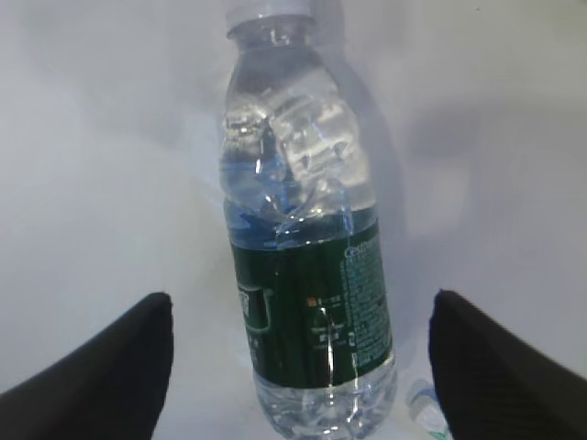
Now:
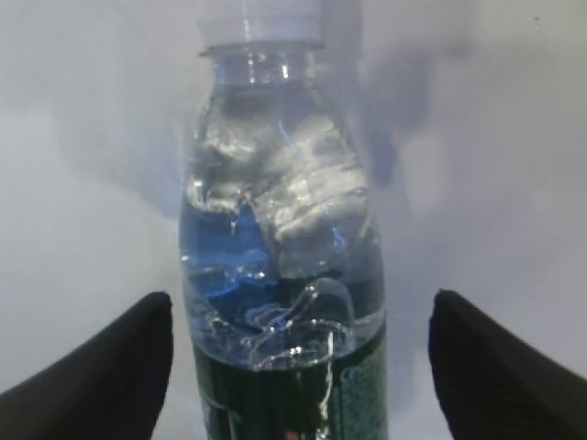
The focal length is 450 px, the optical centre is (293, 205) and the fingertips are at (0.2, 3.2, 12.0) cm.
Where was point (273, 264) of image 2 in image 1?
[289, 169]
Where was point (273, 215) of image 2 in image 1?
[287, 132]
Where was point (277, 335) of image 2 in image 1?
[295, 222]
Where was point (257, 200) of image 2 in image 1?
[274, 122]
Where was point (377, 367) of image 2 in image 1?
[373, 254]
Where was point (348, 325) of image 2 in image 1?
[347, 214]
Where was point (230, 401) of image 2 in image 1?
[264, 282]
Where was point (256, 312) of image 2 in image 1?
[278, 205]
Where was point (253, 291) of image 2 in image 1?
[275, 190]
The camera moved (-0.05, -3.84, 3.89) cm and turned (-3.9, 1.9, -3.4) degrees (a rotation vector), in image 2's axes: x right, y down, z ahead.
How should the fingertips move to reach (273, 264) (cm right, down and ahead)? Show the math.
Match in image 1: (289, 169)
Lens distortion: small
With the camera's turn undone = (289, 169) rotated by (3.9, -1.9, 3.4) degrees = (277, 137)
Parallax in y = 137 - 264 = -127 px
Pixels from centre = 137 - 205 = -68 px
Depth = (focal length × move down - pixels from centre × move ahead) / parallax = (450 × (-3.84) - (-68) × 3.89) / (-127) = (-1728 - (-264.52)) / (-127) = -1463.48 / (-127) = 11.5 cm
Right of the camera = (x - centre x) × depth / focal length = (273 - 293) × 11.5 / 450 = -0.5 cm
Down from the camera = (y - centre y) × depth / focal length = (264 - 205) × 11.5 / 450 = 1.5 cm
Offset = (right, down, depth) - fingertips = (-0.5, 1.5, 11.5) - (0.2, 3.2, 12.0) = (-0.7, -1.7, -0.5) cm
Between the fingers? maybe
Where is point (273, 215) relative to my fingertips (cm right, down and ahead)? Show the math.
Match in image 1: (287, 132)
Lens distortion: small
With the camera's turn undone = (287, 132) rotated by (3.9, -1.9, 3.4) degrees = (277, 99)
Parallax in y = 99 - 215 = -116 px
Pixels from centre = 99 - 205 = -106 px
Depth = (focal length × move down - pixels from centre × move ahead) / parallax = (450 × (-3.84) - (-106) × 3.89) / (-116) = (-1728 - (-412.34)) / (-116) = -1315.66 / (-116) = 11.3 cm
Right of the camera = (x - centre x) × depth / focal length = (273 - 293) × 11.3 / 450 = -0.5 cm
Down from the camera = (y - centre y) × depth / focal length = (215 - 205) × 11.3 / 450 = 0.3 cm
Offset = (right, down, depth) - fingertips = (-0.5, 0.3, 11.3) - (0.2, 3.2, 12.0) = (-0.7, -2.9, -0.7) cm
Between the fingers? no
